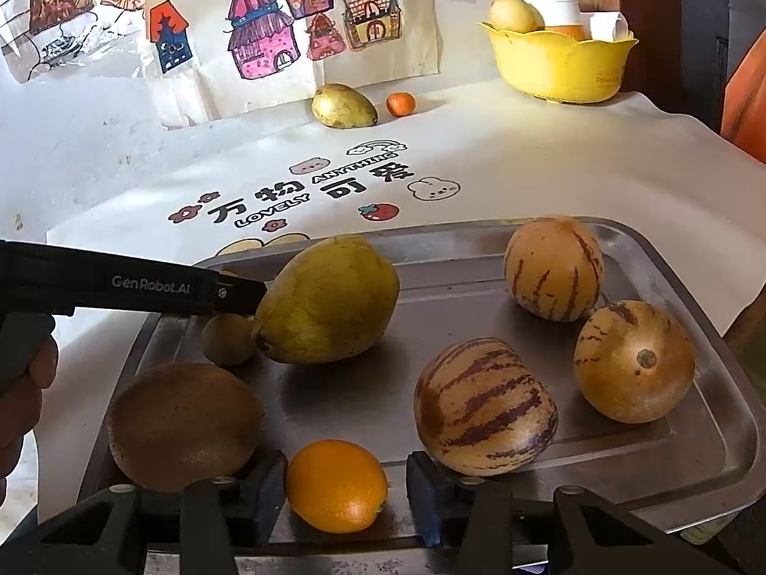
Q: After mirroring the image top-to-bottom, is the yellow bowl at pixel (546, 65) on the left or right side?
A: Right
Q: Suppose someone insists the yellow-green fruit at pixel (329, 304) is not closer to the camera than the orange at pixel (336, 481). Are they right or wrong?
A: Right
